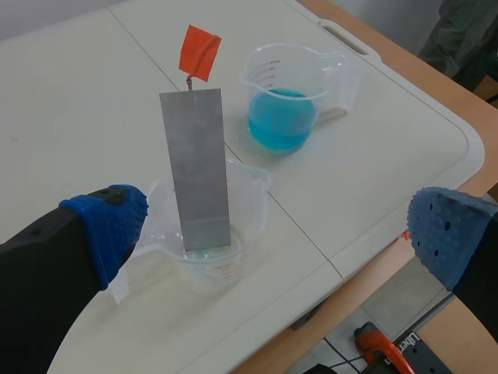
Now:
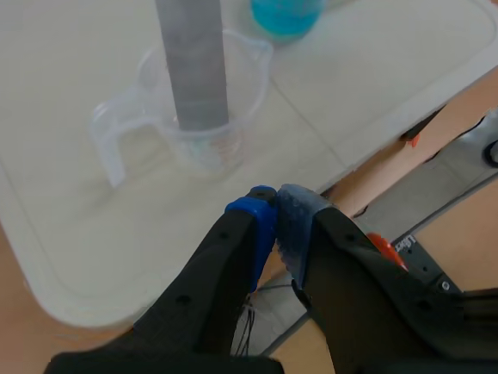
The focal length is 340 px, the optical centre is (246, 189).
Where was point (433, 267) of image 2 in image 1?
[441, 368]
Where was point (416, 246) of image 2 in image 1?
[421, 344]
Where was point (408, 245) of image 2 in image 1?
[413, 343]
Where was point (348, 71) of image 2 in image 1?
[340, 182]
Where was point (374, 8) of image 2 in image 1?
[359, 124]
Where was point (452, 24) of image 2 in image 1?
[430, 138]
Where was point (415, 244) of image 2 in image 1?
[419, 342]
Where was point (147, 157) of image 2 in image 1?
[151, 271]
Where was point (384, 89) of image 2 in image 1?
[374, 199]
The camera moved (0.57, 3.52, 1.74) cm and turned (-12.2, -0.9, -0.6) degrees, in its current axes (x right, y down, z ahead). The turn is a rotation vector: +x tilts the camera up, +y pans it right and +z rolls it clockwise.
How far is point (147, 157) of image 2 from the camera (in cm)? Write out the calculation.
In image 1: (151, 271)
Lens distortion: small
Without the rotation = (151, 271) rotated by (12.2, 0.9, 0.6) degrees = (159, 196)
Parallax in y = 196 - 157 = 39 px
Pixels from centre = 196 - 189 = 7 px
Depth = (focal length · move down - pixels from centre · move ahead) / parallax = (340 · 3.52 - 7 · 1.74) / 39 = (1196.8 - 12.18) / 39 = 1184.62 / 39 = 30.4 cm
